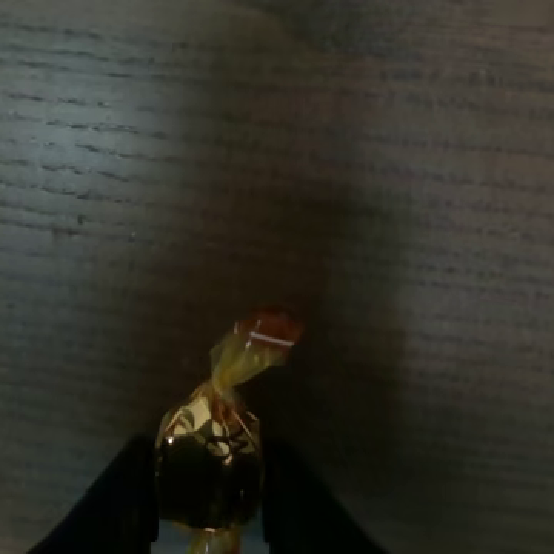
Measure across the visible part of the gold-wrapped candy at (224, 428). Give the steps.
Actual size ≈ 1.7 cm
Edge pixels: (166, 415), (259, 437)
Size in pixels = √((259 − 166)² + (437 − 415)²) = 96 px
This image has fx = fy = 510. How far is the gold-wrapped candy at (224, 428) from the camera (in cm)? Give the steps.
Distance from the camera = focal length × actual size ÷ size in pixels = 510 × 1.7 ÷ 96 = 9.0 cm
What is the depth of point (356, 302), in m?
0.093
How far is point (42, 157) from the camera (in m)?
0.089
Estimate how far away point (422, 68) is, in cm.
8.4
